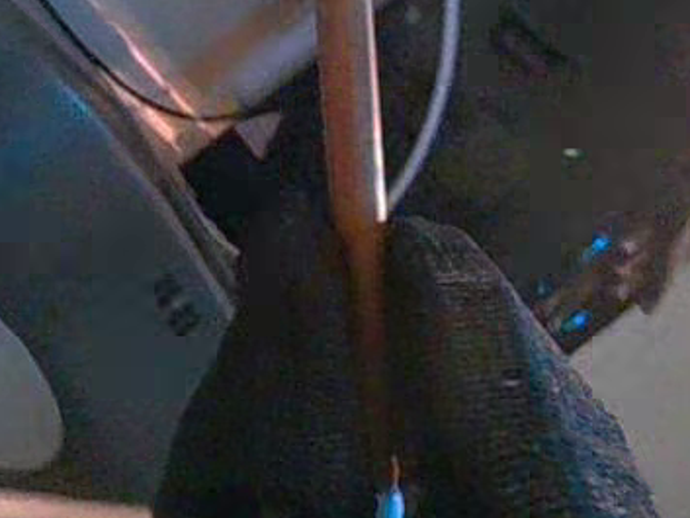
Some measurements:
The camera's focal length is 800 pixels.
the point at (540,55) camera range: 0.614 m
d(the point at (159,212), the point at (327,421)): 0.513 m
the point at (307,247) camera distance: 0.086 m
